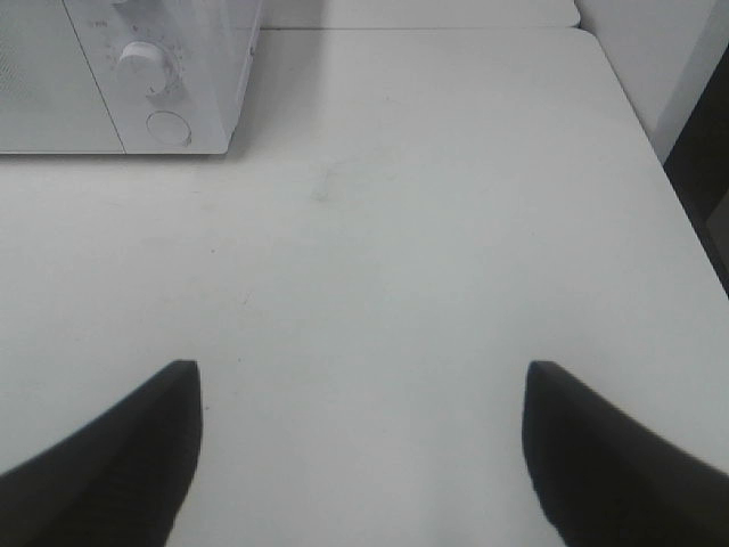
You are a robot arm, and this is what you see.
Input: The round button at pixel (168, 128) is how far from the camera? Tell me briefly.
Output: 496 mm from the camera.
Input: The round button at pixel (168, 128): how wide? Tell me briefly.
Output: About 35 mm, judging by the image.
